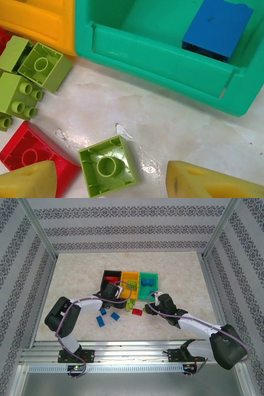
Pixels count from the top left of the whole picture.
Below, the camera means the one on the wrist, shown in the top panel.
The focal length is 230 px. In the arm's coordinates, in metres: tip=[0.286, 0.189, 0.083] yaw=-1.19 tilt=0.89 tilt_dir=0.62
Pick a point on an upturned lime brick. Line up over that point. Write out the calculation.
Upturned lime brick: pixel (107, 167)
Spot straight below the gripper: (134, 175)
Error right in the image ≈ -0.020 m
Error up in the image ≈ 0.006 m
Image right, in the arm's axes = (cos(yaw), sin(yaw)) = (cos(-1.19), sin(-1.19)) = (0.372, -0.928)
Image up, in the arm's axes = (-sin(yaw), cos(yaw)) = (0.928, 0.372)
Move = error right × image right + error up × image up = -0.020 × (0.372, -0.928) + 0.006 × (0.928, 0.372) = (-0.002, 0.021) m
New position = tip + move = (0.286, 0.189) + (-0.002, 0.021) = (0.284, 0.210) m
Distance to move = √((-0.002)² + 0.021²) = 0.021 m
Already lined up (within 0.02 m)? 0.021 ≥ 0.02, so no
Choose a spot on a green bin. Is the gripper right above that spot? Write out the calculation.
Green bin: pixel (155, 59)
Spot straight below the gripper: (134, 175)
Error right in the image ≈ 0.020 m
Error up in the image ≈ 0.067 m
Image right, in the arm's axes = (cos(yaw), sin(yaw)) = (cos(-1.19), sin(-1.19)) = (0.372, -0.928)
Image up, in the arm's axes = (-sin(yaw), cos(yaw)) = (0.928, 0.372)
Move = error right × image right + error up × image up = 0.020 × (0.372, -0.928) + 0.067 × (0.928, 0.372) = (0.070, 0.006) m
New position = tip + move = (0.286, 0.189) + (0.070, 0.006) = (0.356, 0.195) m
Distance to move = √(0.070² + 0.006²) = 0.070 m
Lined up (within 0.02 m)? 0.070 ≥ 0.02, so no
